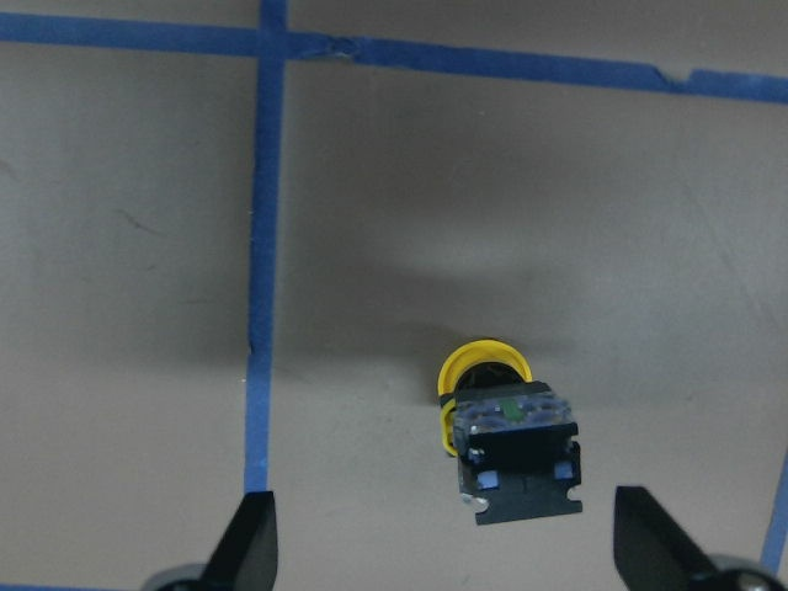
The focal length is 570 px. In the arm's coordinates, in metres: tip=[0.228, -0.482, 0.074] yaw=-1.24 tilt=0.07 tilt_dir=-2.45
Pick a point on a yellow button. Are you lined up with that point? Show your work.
Yellow button: pixel (510, 432)
Where the gripper would land: (422, 397)
Error right in the image ≈ 0.022 m
Error up in the image ≈ 0.015 m (measured in the arm's xy plane; from this camera angle, the point appears below the landing spot)
Image right, in the arm's axes = (cos(yaw), sin(yaw)) = (cos(-1.24), sin(-1.24)) = (0.325, -0.946)
Image up, in the arm's axes = (-sin(yaw), cos(yaw)) = (0.946, 0.325)
Move = error right × image right + error up × image up = 0.022 × (0.325, -0.946) + 0.015 × (0.946, 0.325) = (0.021, -0.016) m
Goal = tip + move = (0.228, -0.482) + (0.021, -0.016) = (0.249, -0.498) m
Distance to move = √(0.021² + (-0.016)²) = 0.026 m
Lined up (within 0.02 m)? 0.026 ≥ 0.02, so no
